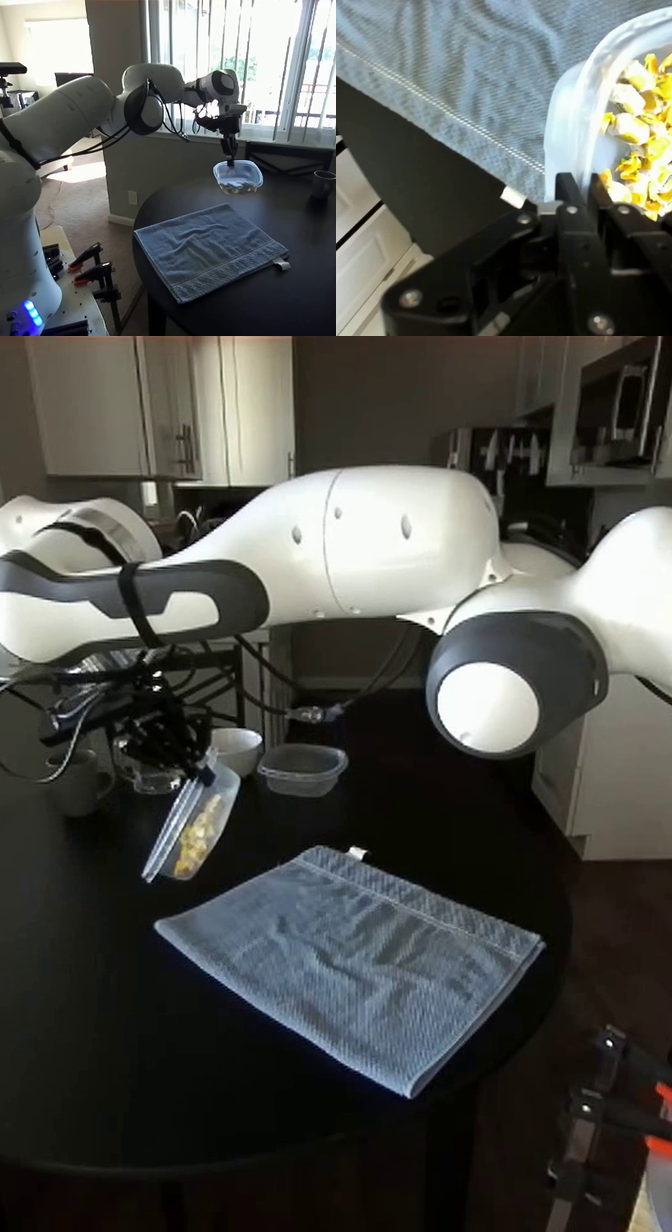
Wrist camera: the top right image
Using depth, how far is pixel x=410, y=321 from pixel x=413, y=144? Roughly is fine. Don't use digits. -> four hundred ninety-one millimetres
between pixel x=558, y=310 and pixel x=493, y=244 which is further from camera -> pixel x=493, y=244
Does pixel x=410, y=321 or pixel x=413, y=144 sit farther from the camera? -> pixel x=413, y=144
